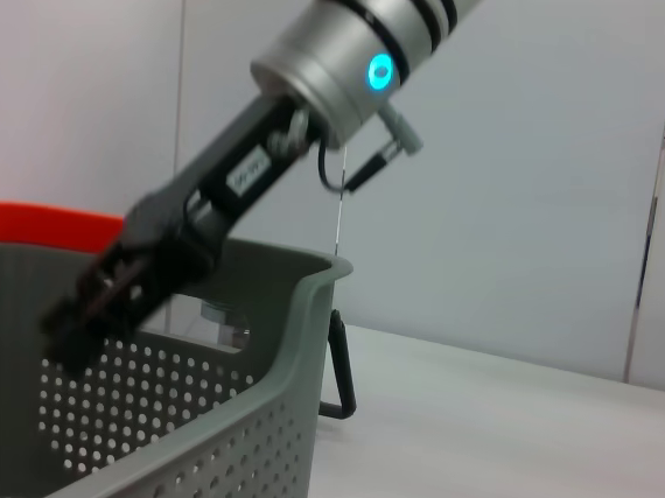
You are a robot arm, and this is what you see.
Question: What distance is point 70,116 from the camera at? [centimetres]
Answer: It's roughly 51.8 cm from the lens.

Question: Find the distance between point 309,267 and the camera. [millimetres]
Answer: Close to 363 mm.

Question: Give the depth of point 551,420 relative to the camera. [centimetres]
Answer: Maybe 69.7 cm.

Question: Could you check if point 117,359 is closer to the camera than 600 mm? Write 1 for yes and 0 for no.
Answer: 1

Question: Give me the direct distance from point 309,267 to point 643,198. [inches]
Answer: approx 24.1 in

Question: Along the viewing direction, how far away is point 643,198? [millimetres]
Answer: Roughly 840 mm.

